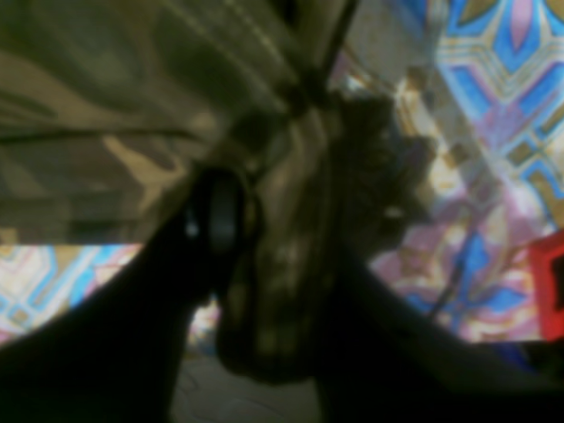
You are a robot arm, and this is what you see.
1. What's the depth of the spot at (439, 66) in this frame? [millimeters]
108 mm
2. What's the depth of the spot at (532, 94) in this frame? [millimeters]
113 mm
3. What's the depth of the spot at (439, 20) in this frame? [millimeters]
101 mm
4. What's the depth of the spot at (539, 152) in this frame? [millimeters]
122 mm
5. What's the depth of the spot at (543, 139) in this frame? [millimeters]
120 mm
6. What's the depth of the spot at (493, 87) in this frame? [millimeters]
111 mm
